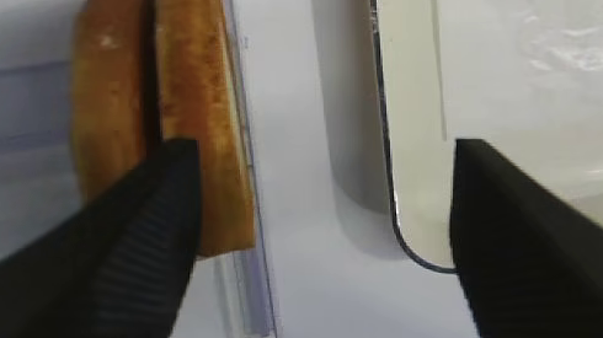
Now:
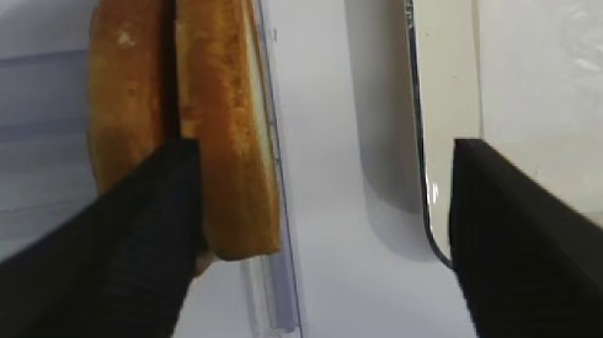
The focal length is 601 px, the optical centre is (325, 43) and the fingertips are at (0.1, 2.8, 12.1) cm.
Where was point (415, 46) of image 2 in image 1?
[380, 49]
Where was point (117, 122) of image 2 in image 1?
[100, 121]
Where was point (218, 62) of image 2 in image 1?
[197, 61]
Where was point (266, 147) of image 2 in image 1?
[240, 148]
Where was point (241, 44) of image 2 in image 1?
[219, 45]
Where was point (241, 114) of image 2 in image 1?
[220, 110]
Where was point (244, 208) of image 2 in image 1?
[221, 200]
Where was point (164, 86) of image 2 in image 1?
[144, 88]
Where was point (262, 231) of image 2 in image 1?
[238, 224]
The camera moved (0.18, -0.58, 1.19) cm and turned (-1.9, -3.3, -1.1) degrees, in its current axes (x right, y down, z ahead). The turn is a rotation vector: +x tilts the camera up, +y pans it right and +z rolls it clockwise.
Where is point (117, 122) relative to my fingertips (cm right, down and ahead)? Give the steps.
In image 1: (100, 121)
Lens distortion: small
With the camera's turn undone = (100, 121) rotated by (1.9, 3.3, 1.1) degrees = (138, 96)
Parallax in y = 96 - 122 = -26 px
Pixels from centre = 96 - 43 = 53 px
Depth = (focal length × move down - pixels from centre × move ahead) / parallax = (601 × (-0.58) - 53 × 1.19) / (-26) = (-348.58 - 63.07) / (-26) = -411.65 / (-26) = 15.8 cm
Right of the camera = (x - centre x) × depth / focal length = (117 - 325) × 15.8 / 601 = -5.5 cm
Down from the camera = (y - centre y) × depth / focal length = (122 - 43) × 15.8 / 601 = 2.1 cm
Offset = (right, down, depth) - fingertips = (-5.5, 2.1, 15.8) - (0.1, 2.8, 12.1) = (-5.6, -0.7, 3.7) cm
Would the fingertips close on that exact spot? no
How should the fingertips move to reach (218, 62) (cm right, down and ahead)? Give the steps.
In image 1: (197, 61)
Lens distortion: small
With the camera's turn undone = (197, 61) rotated by (1.9, 3.3, 1.1) degrees = (233, 39)
Parallax in y = 39 - 62 = -23 px
Pixels from centre = 39 - 43 = -4 px
Depth = (focal length × move down - pixels from centre × move ahead) / parallax = (601 × (-0.58) - (-4) × 1.19) / (-23) = (-348.58 - (-4.76)) / (-23) = -343.82 / (-23) = 14.9 cm
Right of the camera = (x - centre x) × depth / focal length = (218 - 325) × 14.9 / 601 = -2.7 cm
Down from the camera = (y - centre y) × depth / focal length = (62 - 43) × 14.9 / 601 = 0.5 cm
Offset = (right, down, depth) - fingertips = (-2.7, 0.5, 14.9) - (0.1, 2.8, 12.1) = (-2.8, -2.3, 2.8) cm
Would the fingertips close on that exact spot? no
